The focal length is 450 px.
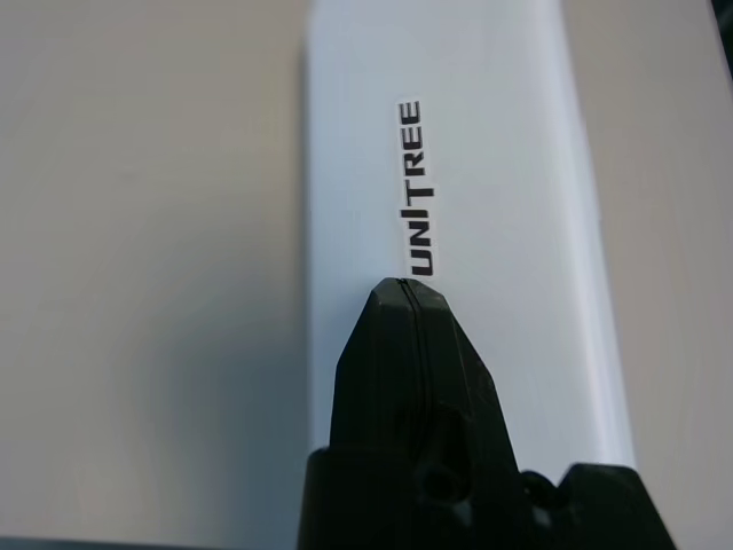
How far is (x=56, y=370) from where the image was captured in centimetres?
16.8

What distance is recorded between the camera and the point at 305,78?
0.655 feet

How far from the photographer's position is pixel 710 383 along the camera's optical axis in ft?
0.518

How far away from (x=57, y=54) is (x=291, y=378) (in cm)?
18.6

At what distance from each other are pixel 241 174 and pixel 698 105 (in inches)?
7.47

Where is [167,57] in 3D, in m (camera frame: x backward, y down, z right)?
(-0.208, -0.101, -0.091)

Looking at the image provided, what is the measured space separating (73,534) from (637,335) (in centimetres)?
20.9

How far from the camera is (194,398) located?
0.536 ft

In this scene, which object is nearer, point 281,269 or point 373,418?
point 373,418

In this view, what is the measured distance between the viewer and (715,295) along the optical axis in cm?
16.5

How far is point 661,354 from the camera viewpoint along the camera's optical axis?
161 mm

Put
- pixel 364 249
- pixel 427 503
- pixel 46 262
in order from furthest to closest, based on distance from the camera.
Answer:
pixel 46 262
pixel 364 249
pixel 427 503

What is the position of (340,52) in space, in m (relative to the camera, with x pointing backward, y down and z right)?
(-0.160, -0.079, -0.009)

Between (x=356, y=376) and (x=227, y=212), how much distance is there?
0.123m

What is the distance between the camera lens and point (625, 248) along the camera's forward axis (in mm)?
172

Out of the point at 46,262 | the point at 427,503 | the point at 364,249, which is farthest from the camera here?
the point at 46,262

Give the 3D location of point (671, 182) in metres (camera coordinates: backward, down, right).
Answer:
(-0.177, -0.037, 0.121)

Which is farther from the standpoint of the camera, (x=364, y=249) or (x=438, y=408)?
(x=364, y=249)

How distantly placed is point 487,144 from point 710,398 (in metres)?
0.118

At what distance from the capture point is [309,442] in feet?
0.520

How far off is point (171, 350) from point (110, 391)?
0.026m

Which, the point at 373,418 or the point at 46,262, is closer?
the point at 373,418

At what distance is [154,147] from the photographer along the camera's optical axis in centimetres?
19.5
